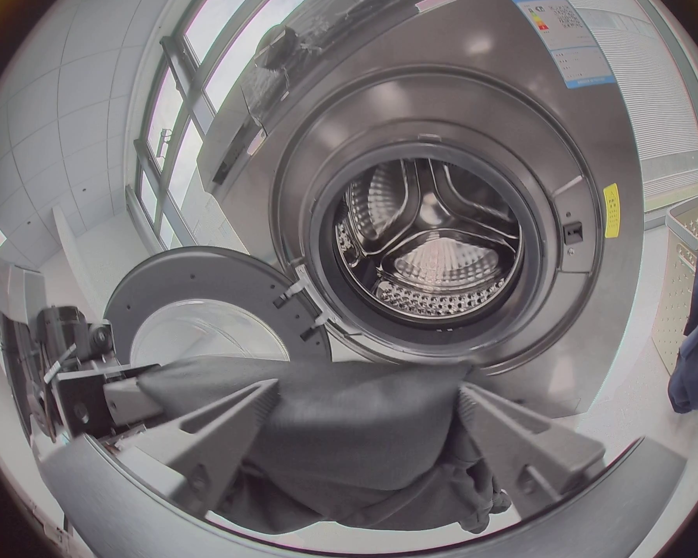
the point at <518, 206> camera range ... 15.1 centimeters
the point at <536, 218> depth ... 14.8 centimeters
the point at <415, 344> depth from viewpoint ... 33.1 centimeters
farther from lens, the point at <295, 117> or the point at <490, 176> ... The point at <295, 117>
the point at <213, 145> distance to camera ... 26.9 centimeters
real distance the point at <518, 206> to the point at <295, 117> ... 26.1 centimeters
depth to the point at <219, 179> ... 30.7 centimeters
